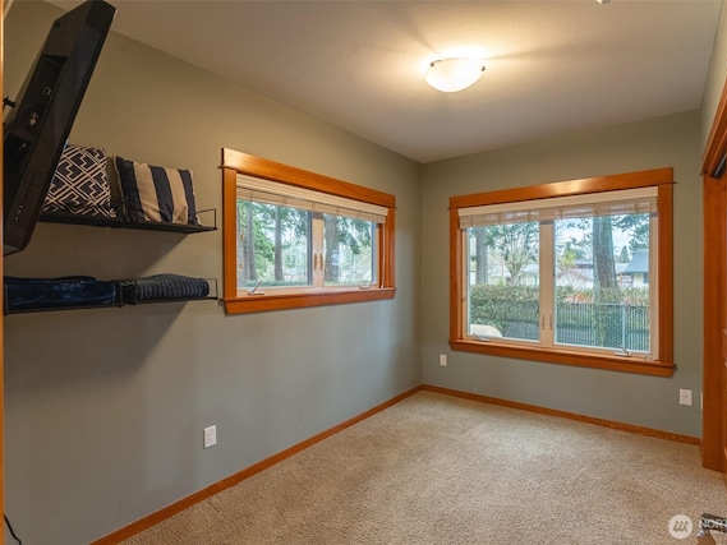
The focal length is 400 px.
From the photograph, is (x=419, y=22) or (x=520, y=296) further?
(x=520, y=296)

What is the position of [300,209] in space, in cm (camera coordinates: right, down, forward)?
(-47, -47, 302)

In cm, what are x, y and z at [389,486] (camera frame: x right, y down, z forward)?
(16, 130, 240)

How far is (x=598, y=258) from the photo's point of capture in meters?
3.32

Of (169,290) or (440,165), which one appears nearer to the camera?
(169,290)

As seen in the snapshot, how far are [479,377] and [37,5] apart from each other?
3.98m

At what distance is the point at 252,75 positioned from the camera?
2.42 m

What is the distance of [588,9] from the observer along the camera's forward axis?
1768 mm

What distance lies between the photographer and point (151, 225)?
1.94m

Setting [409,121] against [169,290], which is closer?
[169,290]

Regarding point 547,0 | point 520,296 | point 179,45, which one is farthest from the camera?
point 520,296

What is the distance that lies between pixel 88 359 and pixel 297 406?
1403 millimetres

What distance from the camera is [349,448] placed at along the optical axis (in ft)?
9.60

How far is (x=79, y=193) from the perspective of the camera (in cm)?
168

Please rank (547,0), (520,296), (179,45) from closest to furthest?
1. (547,0)
2. (179,45)
3. (520,296)

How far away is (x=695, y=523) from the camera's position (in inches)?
77.1

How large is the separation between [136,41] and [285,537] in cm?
261

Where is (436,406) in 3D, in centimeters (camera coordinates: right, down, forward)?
(70, 128, 377)

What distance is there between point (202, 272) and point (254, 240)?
504 millimetres

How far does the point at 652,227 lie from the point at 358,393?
2743 mm

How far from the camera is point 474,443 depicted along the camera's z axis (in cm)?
296

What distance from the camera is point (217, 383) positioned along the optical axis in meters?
2.42

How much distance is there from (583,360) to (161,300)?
3.22 m
